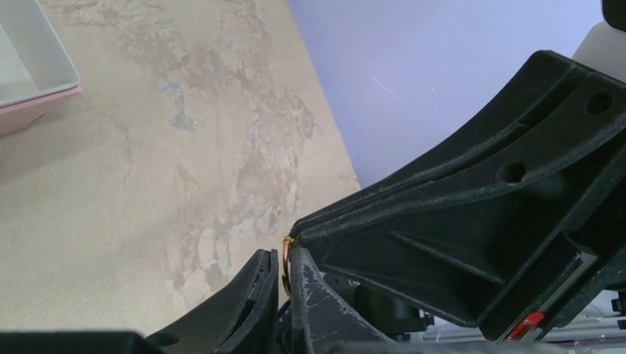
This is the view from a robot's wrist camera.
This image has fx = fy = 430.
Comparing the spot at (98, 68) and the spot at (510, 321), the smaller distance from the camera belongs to the spot at (510, 321).
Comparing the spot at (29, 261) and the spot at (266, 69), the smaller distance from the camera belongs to the spot at (29, 261).
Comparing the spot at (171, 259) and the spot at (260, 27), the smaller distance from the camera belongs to the spot at (171, 259).
